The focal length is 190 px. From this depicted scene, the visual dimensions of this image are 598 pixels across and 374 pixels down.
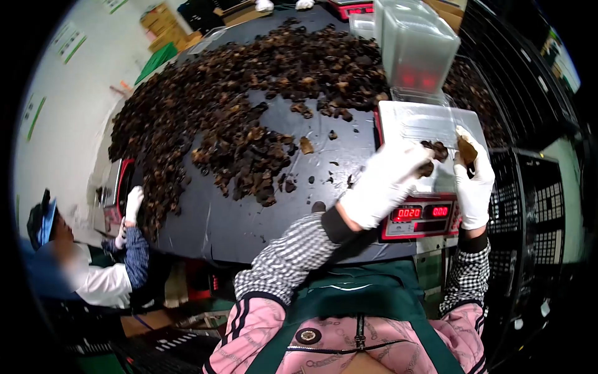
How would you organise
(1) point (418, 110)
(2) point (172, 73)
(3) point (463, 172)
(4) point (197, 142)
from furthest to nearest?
1. (2) point (172, 73)
2. (4) point (197, 142)
3. (1) point (418, 110)
4. (3) point (463, 172)

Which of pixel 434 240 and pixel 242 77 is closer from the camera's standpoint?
pixel 434 240

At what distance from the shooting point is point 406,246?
1.293ft

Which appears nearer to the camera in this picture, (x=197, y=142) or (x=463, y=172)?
(x=463, y=172)

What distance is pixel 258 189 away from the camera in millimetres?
478

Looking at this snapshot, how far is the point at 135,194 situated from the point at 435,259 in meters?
1.553

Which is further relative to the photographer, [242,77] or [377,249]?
[242,77]

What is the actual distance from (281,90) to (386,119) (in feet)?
1.119

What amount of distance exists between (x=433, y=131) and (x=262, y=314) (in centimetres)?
48.0

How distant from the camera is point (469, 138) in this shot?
0.661 ft

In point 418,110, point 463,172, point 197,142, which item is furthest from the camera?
point 197,142

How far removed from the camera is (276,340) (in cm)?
18.5

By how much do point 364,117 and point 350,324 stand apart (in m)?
0.489

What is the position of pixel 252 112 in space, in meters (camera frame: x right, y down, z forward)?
(-0.163, -0.221, 0.552)

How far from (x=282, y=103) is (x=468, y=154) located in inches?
20.41

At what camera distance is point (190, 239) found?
0.498 m

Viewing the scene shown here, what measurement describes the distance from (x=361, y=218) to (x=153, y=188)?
677 millimetres

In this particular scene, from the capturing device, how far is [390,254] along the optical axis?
40.2 centimetres

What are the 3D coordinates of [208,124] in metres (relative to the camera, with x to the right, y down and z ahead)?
(-0.319, -0.196, 0.553)

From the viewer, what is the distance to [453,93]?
1.727 feet

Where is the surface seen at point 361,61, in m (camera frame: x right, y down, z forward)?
(0.164, -0.357, 0.457)

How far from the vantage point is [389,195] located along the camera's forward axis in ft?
0.766

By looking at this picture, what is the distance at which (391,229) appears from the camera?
0.370 metres
